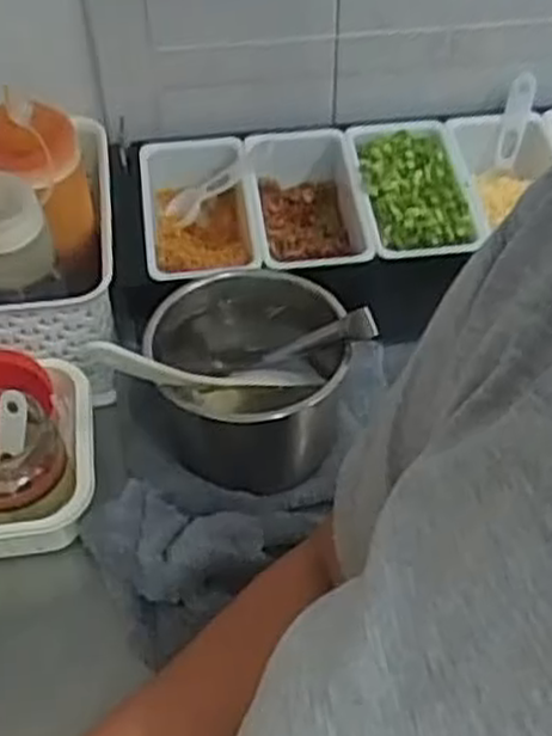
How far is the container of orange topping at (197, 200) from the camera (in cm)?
65.9
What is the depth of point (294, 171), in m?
0.621
